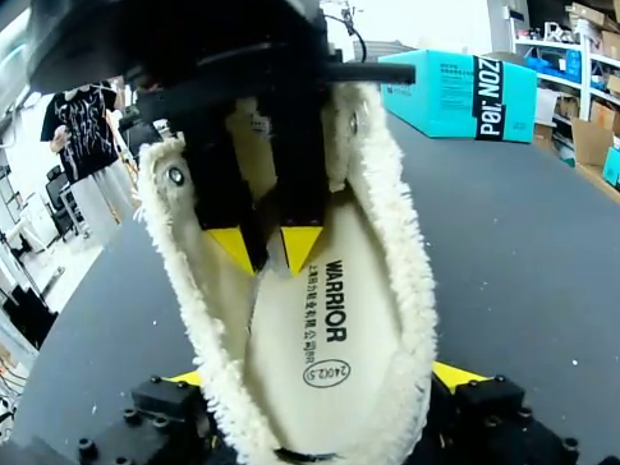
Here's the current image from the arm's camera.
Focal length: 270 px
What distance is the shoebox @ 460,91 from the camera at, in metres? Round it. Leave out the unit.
0.32
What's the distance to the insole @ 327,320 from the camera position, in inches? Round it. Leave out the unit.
4
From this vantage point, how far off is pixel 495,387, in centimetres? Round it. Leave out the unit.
6
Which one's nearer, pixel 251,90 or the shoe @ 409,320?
shoe @ 409,320
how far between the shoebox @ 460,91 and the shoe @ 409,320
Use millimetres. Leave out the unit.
406
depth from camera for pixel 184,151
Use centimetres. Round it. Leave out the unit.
11
